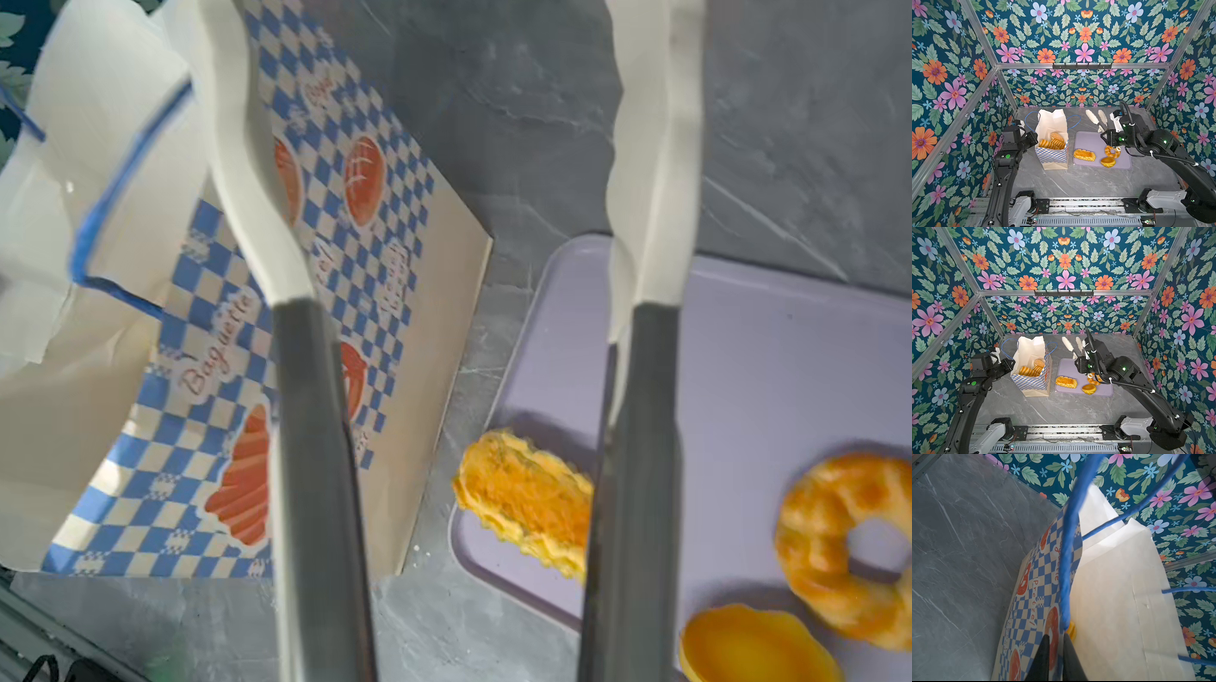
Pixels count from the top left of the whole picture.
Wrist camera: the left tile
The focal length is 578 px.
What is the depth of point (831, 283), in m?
0.402
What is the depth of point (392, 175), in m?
0.375
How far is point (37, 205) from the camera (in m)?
0.327
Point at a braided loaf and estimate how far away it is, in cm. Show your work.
Position in the image: (524, 510)
Edge pixels: (508, 543), (559, 458)
Span in pixels = sqrt((559 - 508)^2 + (543 - 458)^2) = 99 px
True span ≈ 6.4 cm
Distance from the camera = focal length * true span / span in pixels = 578 * 6.4 / 99 = 37.4 cm
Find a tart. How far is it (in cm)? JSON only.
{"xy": [765, 680], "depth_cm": 30.8}
